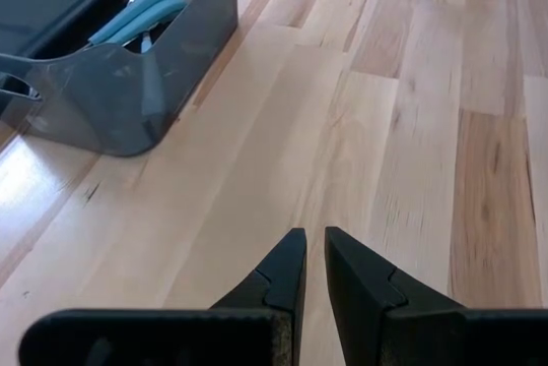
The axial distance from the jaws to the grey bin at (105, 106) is 8.4 cm.
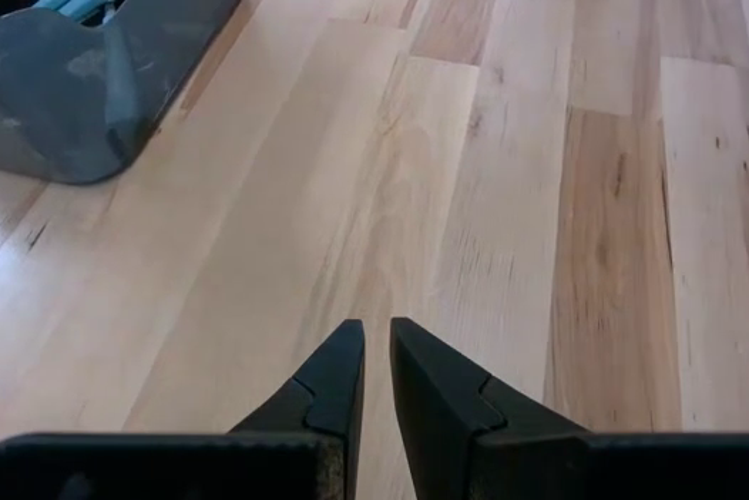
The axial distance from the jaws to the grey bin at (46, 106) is 8.1 cm.
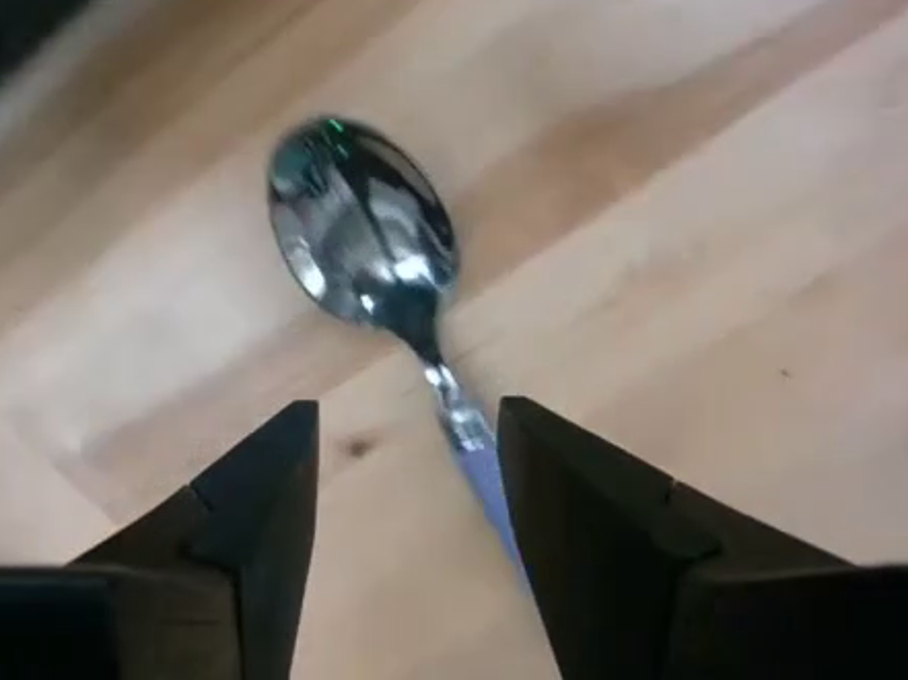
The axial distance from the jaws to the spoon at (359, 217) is 2.9 cm.
